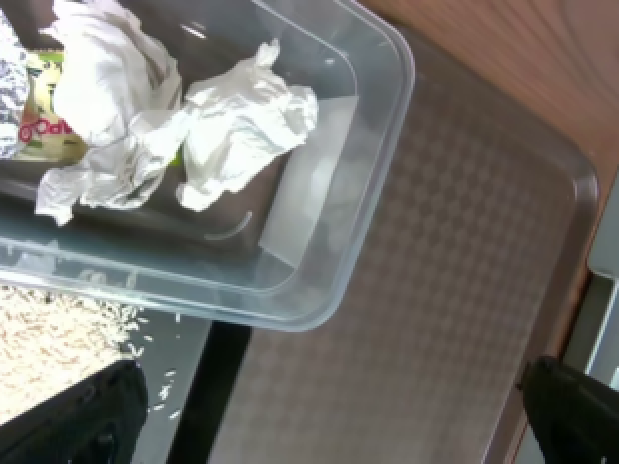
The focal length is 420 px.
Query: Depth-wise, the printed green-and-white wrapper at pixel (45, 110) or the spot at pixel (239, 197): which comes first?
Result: The printed green-and-white wrapper at pixel (45, 110).
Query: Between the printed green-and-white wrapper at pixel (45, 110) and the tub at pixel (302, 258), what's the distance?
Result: Roughly 0.136 m.
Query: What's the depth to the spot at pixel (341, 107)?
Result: Roughly 0.209 m.
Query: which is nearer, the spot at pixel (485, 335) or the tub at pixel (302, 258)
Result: The tub at pixel (302, 258).
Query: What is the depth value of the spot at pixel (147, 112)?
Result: Roughly 0.174 m.
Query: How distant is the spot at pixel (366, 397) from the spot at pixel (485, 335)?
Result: Roughly 0.124 m.
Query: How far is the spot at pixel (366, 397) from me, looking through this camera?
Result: Roughly 0.316 m.
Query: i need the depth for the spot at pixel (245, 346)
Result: Roughly 0.264 m.
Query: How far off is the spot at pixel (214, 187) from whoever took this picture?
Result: Roughly 0.197 m.
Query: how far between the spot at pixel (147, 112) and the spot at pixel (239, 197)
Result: Roughly 0.086 m.
